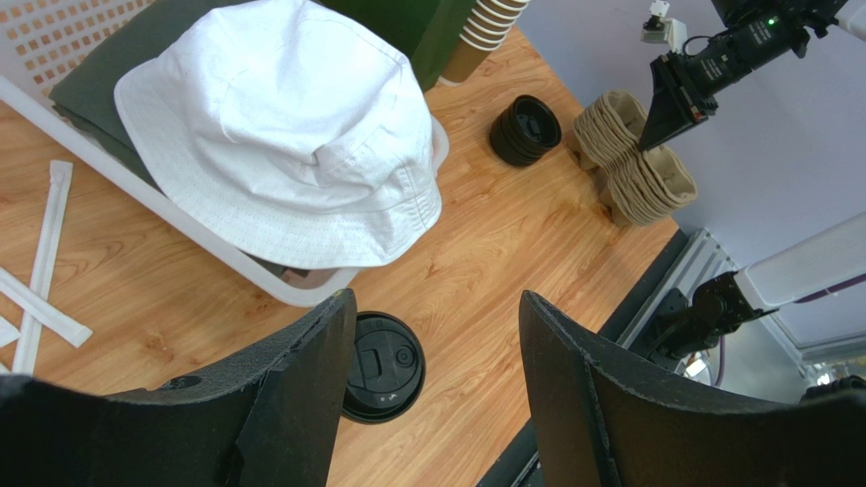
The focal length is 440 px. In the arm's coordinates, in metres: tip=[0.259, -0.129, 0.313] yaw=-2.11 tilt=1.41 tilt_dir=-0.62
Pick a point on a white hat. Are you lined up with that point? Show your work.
White hat: at (275, 112)
Spot straight below the gripper: (295, 421)
Offset right in the image ≈ -0.071 m
Offset up in the image ≈ 0.180 m
Image right, in the arm's axes = (cos(yaw), sin(yaw)) = (cos(-2.11), sin(-2.11)) = (-0.513, -0.858)
Image up, in the arm's axes = (-sin(yaw), cos(yaw)) = (0.858, -0.513)
Move = offset right · image right + offset up · image up = -0.071 · (-0.513, -0.858) + 0.180 · (0.858, -0.513) = (0.191, -0.031) m
Target = tip + move = (0.259, -0.129) + (0.191, -0.031) = (0.450, -0.160) m
Length of the move = √(0.191² + (-0.031)²) = 0.193 m
Lined up (within 0.02 m)? 0.193 ≥ 0.02, so no
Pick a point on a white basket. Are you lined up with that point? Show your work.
White basket: at (52, 29)
Spot straight below the gripper: (295, 421)
Offset right in the image ≈ -0.263 m
Offset up in the image ≈ 0.287 m
Image right, in the arm's axes = (cos(yaw), sin(yaw)) = (cos(-2.11), sin(-2.11)) = (-0.513, -0.858)
Image up, in the arm's axes = (-sin(yaw), cos(yaw)) = (0.858, -0.513)
Move = offset right · image right + offset up · image up = -0.263 · (-0.513, -0.858) + 0.287 · (0.858, -0.513) = (0.381, 0.078) m
Target = tip + move = (0.259, -0.129) + (0.381, 0.078) = (0.640, -0.051) m
Length of the move = √(0.381² + 0.078²) = 0.389 m
Lined up (within 0.02 m)? 0.389 ≥ 0.02, so no
